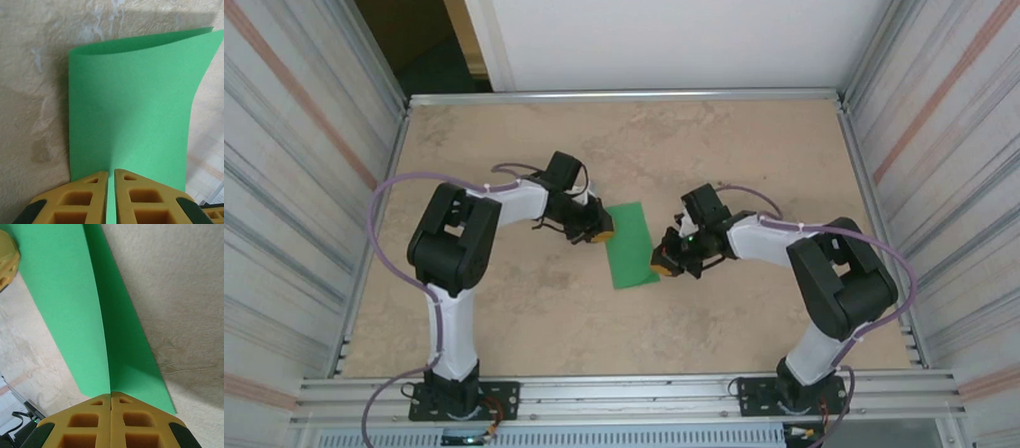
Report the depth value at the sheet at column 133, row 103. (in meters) 0.082 m
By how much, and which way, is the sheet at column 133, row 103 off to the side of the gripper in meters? right by 0.011 m
